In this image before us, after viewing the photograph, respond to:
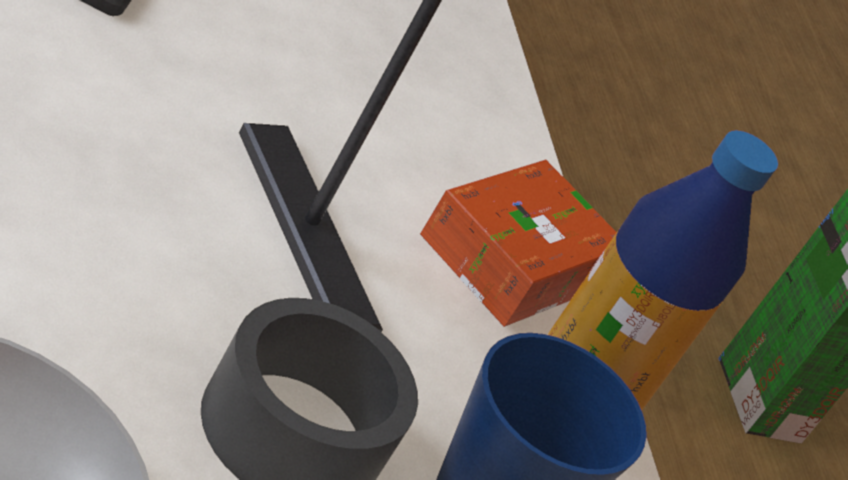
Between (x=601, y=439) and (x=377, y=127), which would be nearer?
(x=601, y=439)

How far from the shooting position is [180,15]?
1.24m

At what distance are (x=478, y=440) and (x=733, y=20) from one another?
98.46 inches

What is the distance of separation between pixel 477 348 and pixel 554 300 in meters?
0.07

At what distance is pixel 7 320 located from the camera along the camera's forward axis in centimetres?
99.7

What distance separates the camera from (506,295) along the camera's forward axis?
3.778ft

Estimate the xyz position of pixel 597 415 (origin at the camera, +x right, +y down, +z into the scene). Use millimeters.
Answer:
(89, 90, 1036)

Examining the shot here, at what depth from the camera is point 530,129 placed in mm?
1317

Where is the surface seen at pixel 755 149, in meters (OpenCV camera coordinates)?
(0.166, -0.045, 1.010)

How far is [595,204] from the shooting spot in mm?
2830

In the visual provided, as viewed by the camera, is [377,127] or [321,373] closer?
[321,373]

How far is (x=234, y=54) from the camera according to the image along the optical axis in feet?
4.06

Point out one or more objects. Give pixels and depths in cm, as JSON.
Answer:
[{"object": "box", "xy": [518, 239], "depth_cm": 115.9}]

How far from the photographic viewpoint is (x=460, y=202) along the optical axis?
116.1 centimetres

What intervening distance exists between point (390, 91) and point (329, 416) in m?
0.17

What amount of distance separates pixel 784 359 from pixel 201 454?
1662 millimetres

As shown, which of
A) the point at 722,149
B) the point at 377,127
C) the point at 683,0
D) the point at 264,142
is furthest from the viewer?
the point at 683,0

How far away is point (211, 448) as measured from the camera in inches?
39.14
